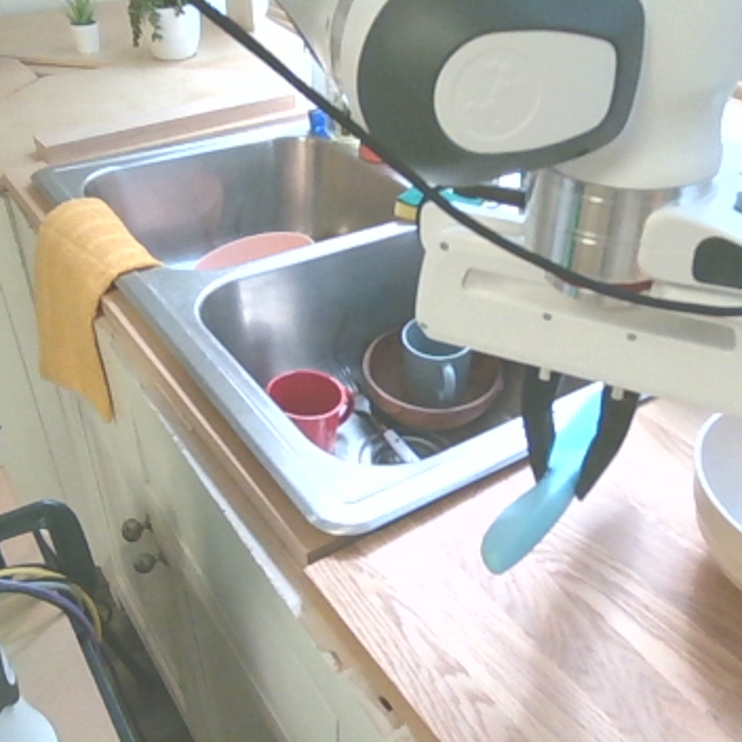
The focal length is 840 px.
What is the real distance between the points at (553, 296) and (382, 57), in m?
0.178
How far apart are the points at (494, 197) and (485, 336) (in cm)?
7.9
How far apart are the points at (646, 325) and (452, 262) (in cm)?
10.6
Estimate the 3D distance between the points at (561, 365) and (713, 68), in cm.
17.3
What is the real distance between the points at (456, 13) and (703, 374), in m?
0.226
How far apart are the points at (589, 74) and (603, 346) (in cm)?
16.6
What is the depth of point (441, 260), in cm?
45.5
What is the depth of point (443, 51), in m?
0.295
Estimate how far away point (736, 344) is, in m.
0.405
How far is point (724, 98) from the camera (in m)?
0.349
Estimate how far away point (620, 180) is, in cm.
36.0
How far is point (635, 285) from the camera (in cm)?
40.4
